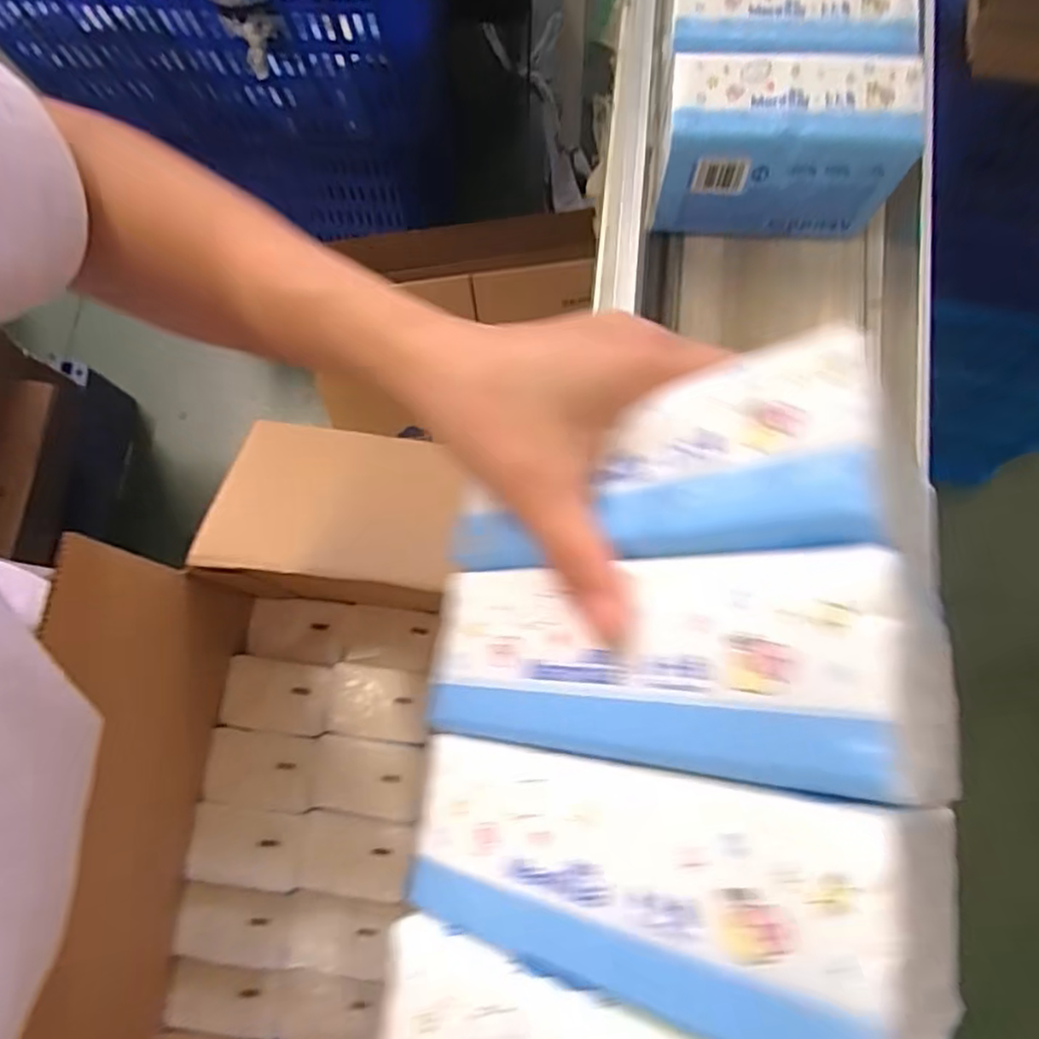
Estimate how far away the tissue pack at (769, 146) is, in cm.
40.2
